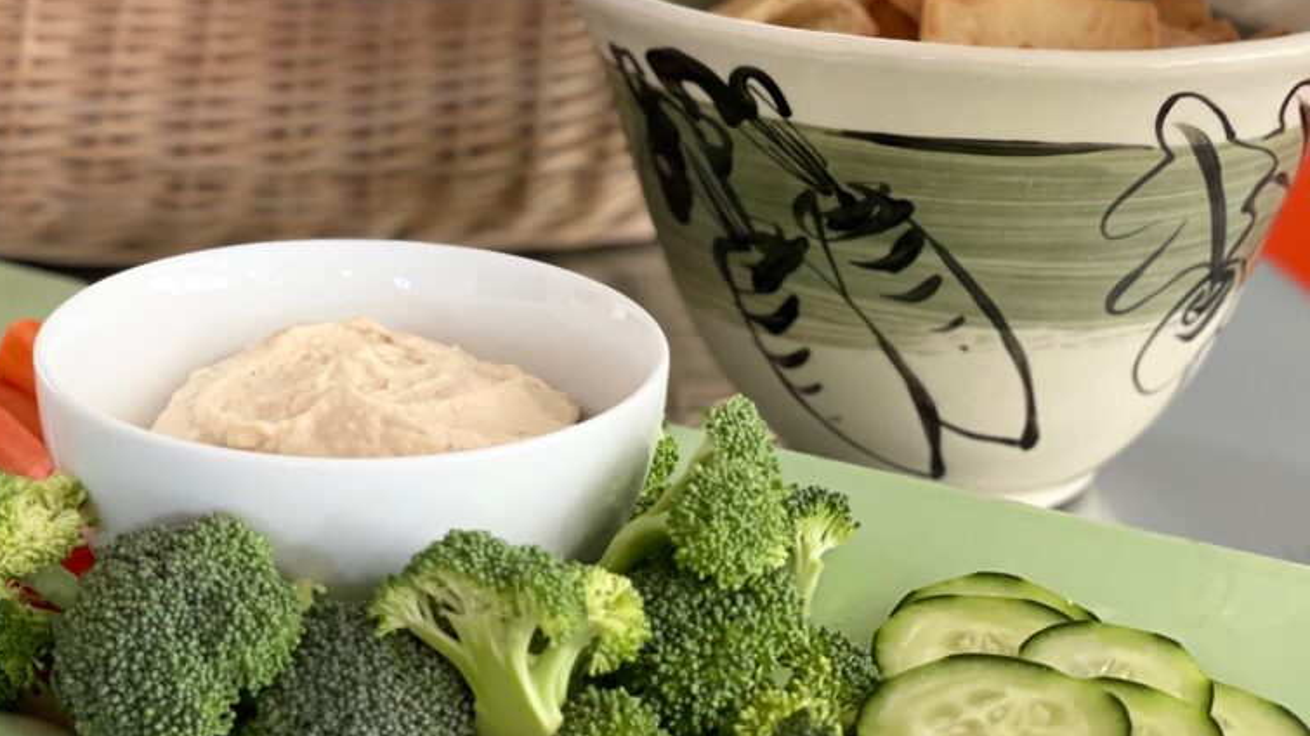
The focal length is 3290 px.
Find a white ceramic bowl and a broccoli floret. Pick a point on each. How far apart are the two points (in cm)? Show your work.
White ceramic bowl: at (354, 495), depth ≈ 56.1 cm
Broccoli floret: at (514, 627), depth ≈ 54.5 cm
Difference across the image ≈ 3.4 cm
Depth difference = 56.1 − 54.5 = 1.6 cm
Straight-line distance = √(difference across the image² + depth difference²) = √(3.4² + 1.6²) = 3.8 cm
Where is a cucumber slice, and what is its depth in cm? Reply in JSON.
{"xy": [991, 721], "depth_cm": 54.5}
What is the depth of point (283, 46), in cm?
81.4
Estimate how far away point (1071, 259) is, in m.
0.641
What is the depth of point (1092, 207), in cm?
63.3
